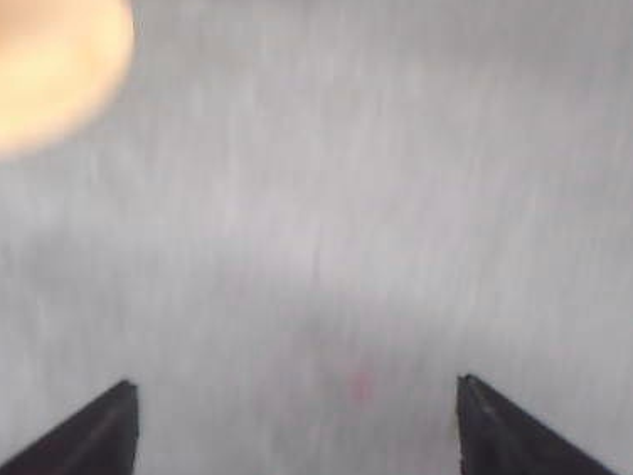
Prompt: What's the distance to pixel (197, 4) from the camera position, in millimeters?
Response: approx. 407 millimeters

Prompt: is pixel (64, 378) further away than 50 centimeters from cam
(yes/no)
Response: no

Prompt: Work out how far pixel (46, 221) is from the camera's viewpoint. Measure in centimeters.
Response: approx. 33.1 centimeters

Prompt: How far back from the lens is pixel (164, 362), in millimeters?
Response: approx. 300 millimeters

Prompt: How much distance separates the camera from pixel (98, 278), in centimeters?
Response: approx. 31.8 centimeters

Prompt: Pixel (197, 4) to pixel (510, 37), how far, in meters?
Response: approx. 0.168 meters

